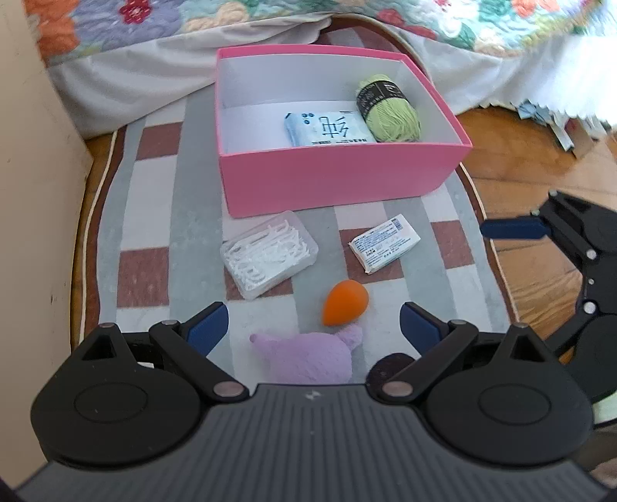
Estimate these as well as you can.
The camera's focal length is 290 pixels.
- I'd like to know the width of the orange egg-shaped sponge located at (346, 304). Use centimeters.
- 4.3 centimeters
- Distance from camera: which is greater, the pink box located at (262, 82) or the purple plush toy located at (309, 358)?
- The pink box
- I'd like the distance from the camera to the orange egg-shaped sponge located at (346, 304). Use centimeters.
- 27.2 centimeters
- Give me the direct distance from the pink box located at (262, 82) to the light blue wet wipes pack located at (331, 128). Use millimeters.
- 122 millimeters
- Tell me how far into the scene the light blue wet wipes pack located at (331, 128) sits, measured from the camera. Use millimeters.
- 383 millimeters
